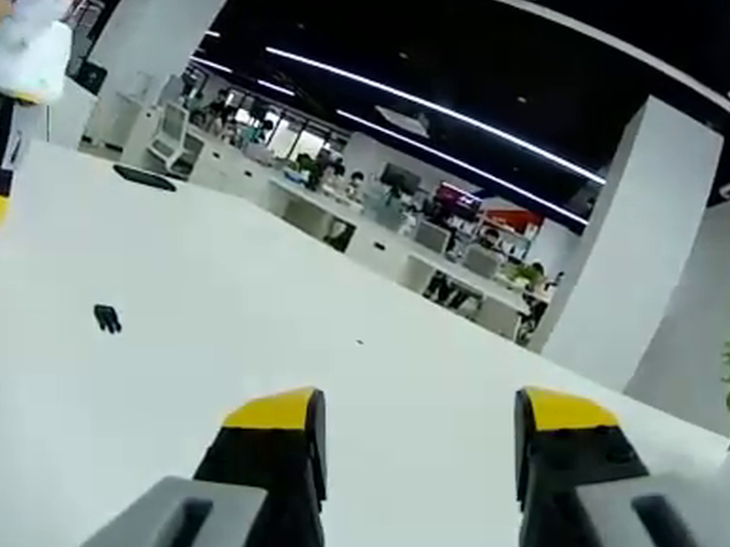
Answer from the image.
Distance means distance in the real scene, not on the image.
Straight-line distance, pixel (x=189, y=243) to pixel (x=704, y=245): 335 cm.
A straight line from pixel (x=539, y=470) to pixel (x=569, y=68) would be 291 cm long.
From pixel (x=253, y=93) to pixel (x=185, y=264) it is 415 cm.
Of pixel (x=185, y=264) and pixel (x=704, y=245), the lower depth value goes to pixel (x=185, y=264).
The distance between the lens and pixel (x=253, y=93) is 399 cm.
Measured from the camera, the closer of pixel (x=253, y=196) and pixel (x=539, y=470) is pixel (x=539, y=470).
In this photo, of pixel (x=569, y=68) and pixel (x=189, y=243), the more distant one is pixel (x=569, y=68).
